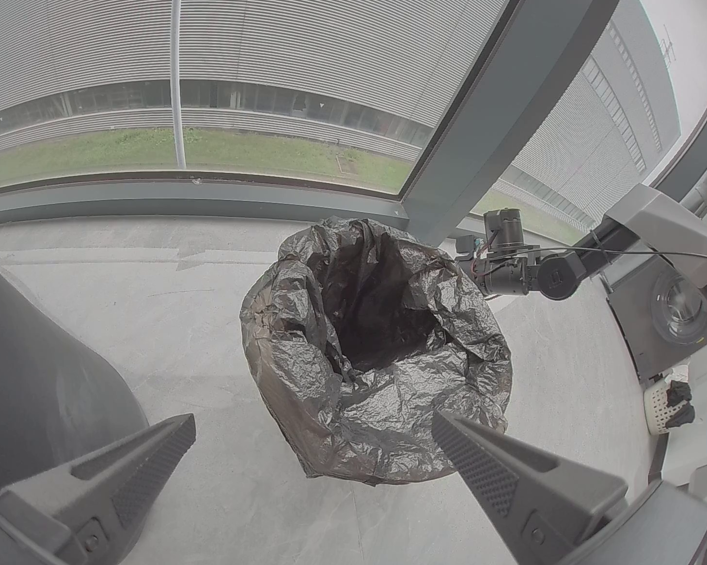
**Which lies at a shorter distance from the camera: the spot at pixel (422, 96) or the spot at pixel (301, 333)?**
The spot at pixel (301, 333)

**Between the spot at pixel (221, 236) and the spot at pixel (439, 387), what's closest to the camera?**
The spot at pixel (439, 387)

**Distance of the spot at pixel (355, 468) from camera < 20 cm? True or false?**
True

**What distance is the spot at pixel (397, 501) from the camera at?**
32.1 cm

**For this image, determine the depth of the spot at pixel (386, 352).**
32.0 cm

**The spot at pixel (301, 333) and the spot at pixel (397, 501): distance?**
36.7 cm

